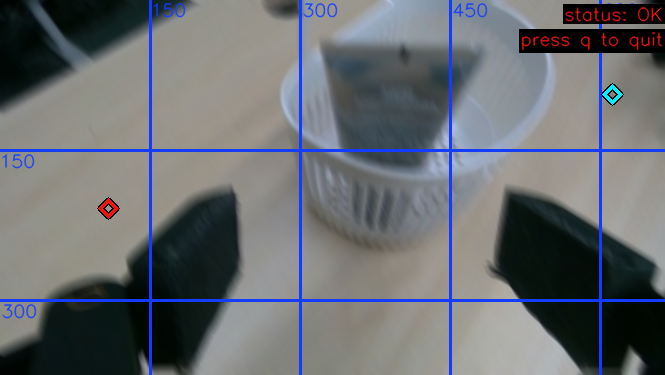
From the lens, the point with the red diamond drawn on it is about 0.27m away.
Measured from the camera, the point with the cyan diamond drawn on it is 0.32m away.
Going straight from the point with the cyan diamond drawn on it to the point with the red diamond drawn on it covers 0.44m.
